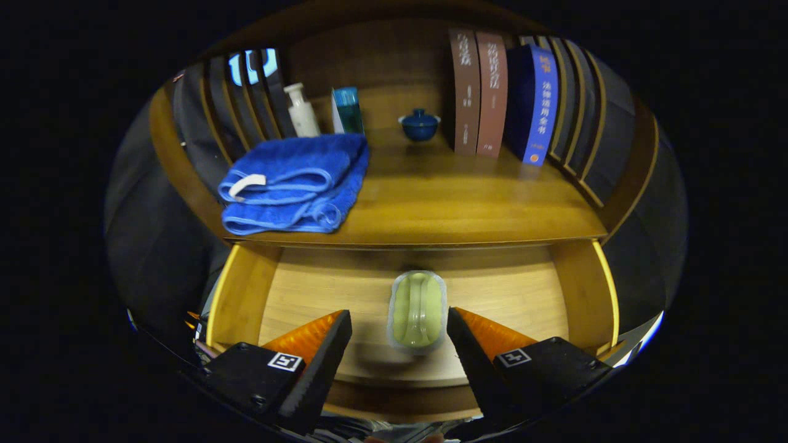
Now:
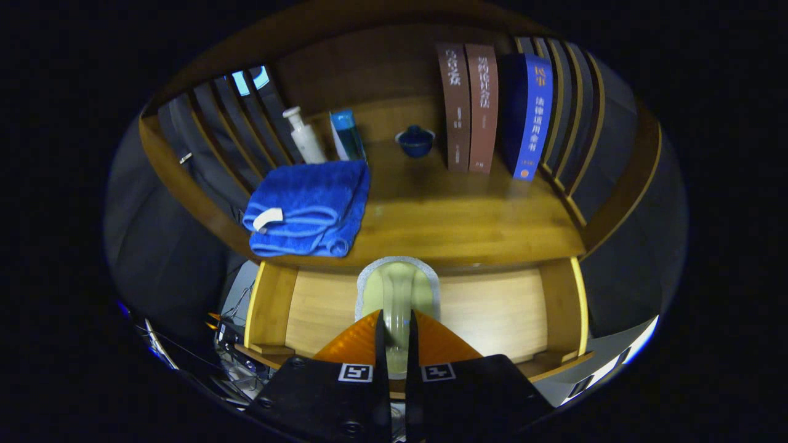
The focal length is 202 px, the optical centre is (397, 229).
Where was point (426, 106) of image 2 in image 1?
[432, 93]
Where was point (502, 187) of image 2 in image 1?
[513, 171]
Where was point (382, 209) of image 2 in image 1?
[382, 185]
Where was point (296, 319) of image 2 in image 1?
[272, 319]
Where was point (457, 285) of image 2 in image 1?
[466, 279]
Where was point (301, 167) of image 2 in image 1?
[294, 140]
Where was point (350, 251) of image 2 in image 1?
[342, 225]
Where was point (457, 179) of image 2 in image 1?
[465, 161]
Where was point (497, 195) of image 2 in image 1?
[509, 176]
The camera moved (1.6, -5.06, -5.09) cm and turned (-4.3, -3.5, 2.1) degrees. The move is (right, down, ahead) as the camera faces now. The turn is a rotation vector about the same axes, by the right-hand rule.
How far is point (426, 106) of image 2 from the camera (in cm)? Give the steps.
Match in image 1: (432, 93)
Lens distortion: too large to triangulate
Depth by eye: about 35.4 cm
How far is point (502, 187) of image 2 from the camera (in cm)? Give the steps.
Match in image 1: (513, 171)
Lens distortion: too large to triangulate
Depth by eye: about 28.8 cm
